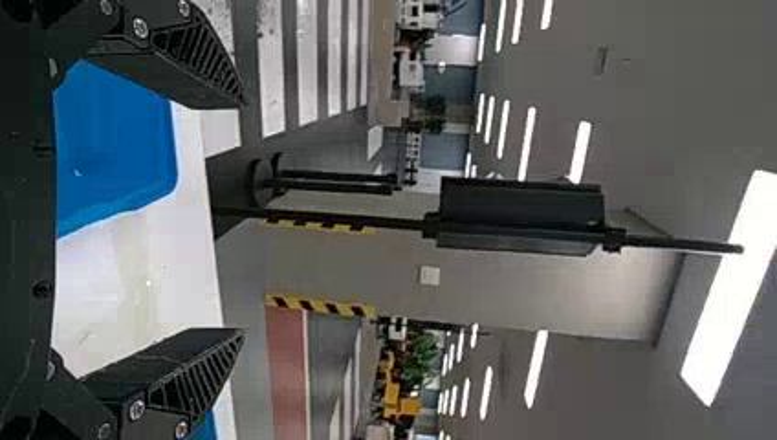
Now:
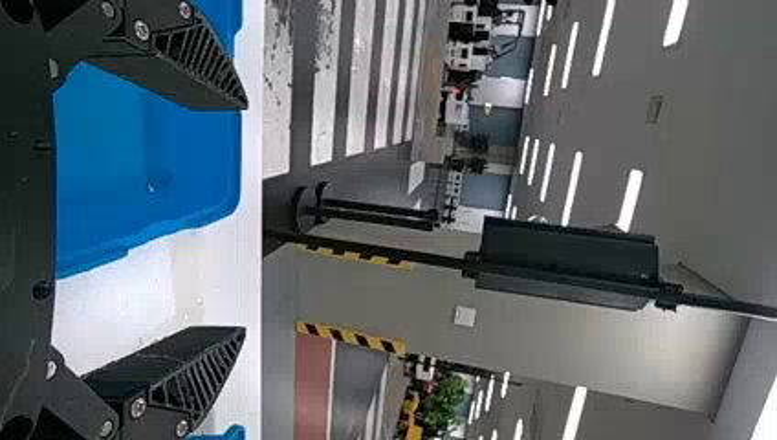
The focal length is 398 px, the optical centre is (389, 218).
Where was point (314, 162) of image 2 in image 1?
[266, 133]
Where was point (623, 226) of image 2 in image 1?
[574, 177]
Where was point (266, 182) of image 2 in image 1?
[216, 157]
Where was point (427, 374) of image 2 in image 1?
[400, 334]
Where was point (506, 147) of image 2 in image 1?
[463, 106]
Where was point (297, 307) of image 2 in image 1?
[263, 280]
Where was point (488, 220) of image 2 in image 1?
[445, 181]
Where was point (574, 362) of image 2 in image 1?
[530, 308]
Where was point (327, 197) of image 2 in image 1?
[283, 168]
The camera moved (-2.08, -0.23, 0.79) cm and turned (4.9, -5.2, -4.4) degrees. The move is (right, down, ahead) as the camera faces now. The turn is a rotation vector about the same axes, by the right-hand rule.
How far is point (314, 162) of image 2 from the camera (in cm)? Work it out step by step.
Match in image 1: (266, 133)
Lens distortion: small
Without the rotation = (266, 133) rotated by (-4.9, 5.2, 4.4) degrees = (311, 162)
Parallax in x = 311 − 314 = -3 px, too small to triangulate
Depth by eye ≈ 277.8 cm
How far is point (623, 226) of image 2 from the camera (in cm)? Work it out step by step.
Match in image 1: (574, 177)
Lens distortion: small
Without the rotation = (574, 177) rotated by (-4.9, 5.2, 4.4) degrees = (621, 226)
Parallax in x = 621 − 623 = -2 px, too small to triangulate
Depth by eye ≈ 404.0 cm
